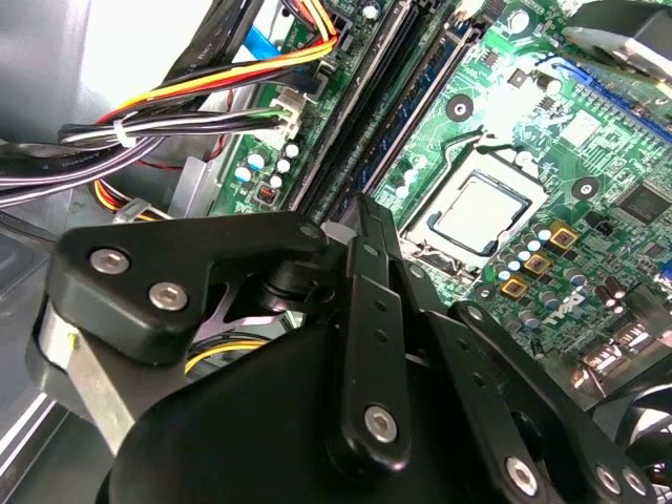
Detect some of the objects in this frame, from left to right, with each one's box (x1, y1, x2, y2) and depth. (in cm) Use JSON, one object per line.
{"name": "power cable bundle", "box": [0, 0, 337, 208], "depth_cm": 14.1}
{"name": "power cable bundle", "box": [91, 178, 171, 222], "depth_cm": 19.3}
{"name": "power cable bundle", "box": [186, 331, 271, 373], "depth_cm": 22.3}
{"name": "blue cable", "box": [244, 26, 280, 60], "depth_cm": 14.1}
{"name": "white power connector", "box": [254, 88, 306, 149], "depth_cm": 17.1}
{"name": "green motherboard", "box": [375, 0, 672, 357], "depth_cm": 19.5}
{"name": "blue cable", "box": [538, 57, 672, 143], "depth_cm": 16.0}

